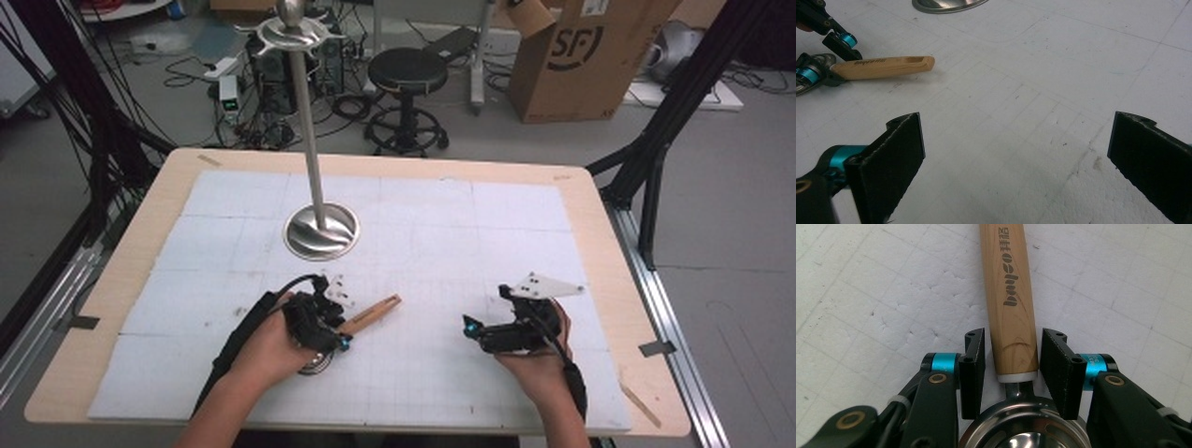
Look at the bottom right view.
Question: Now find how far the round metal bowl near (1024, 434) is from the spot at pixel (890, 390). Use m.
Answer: 0.071m

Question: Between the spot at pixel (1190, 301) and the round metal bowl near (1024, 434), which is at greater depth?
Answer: The more distant is the spot at pixel (1190, 301).

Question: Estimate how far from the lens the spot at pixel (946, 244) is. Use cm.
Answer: Close to 12.2cm.

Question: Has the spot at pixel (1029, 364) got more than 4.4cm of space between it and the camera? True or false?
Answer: True

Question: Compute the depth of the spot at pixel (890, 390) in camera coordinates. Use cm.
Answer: Approximately 10.6cm.

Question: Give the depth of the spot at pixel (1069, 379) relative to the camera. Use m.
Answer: Depth: 0.067m.

